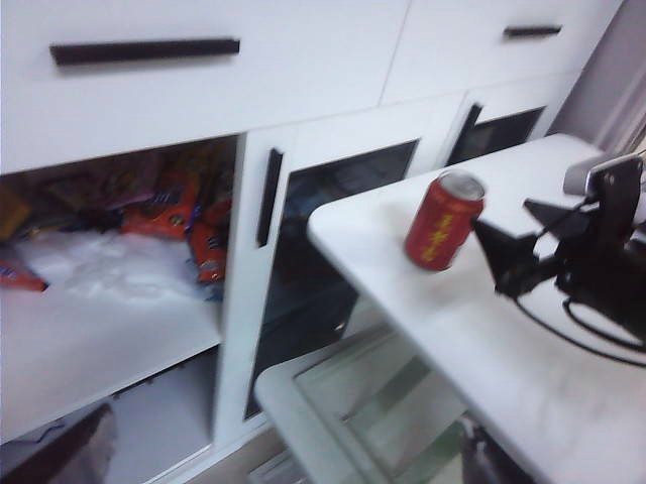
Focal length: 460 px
Input: After exchanging the two side halves of this picture, would the left half contain the horizontal black bar handle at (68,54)? Format: JSON
Output: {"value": "no"}
Input: If you stood opposite the camera facing the lens, which side is the horizontal black bar handle on, right or left? Format: JSON
Output: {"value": "right"}
